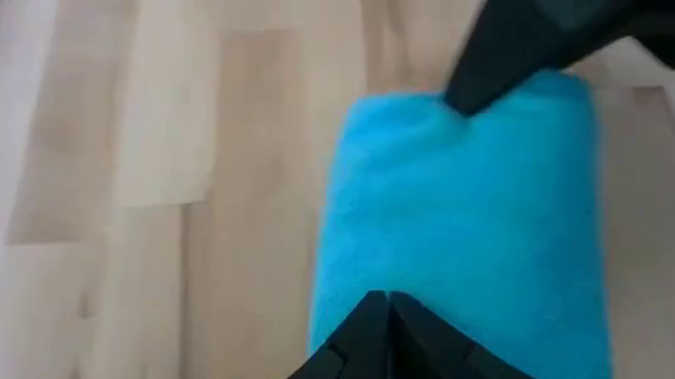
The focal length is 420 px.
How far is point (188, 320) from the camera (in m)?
0.17
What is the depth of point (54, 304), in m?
0.17
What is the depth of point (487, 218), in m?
0.11
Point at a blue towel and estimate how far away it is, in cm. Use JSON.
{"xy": [459, 226], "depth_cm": 11.3}
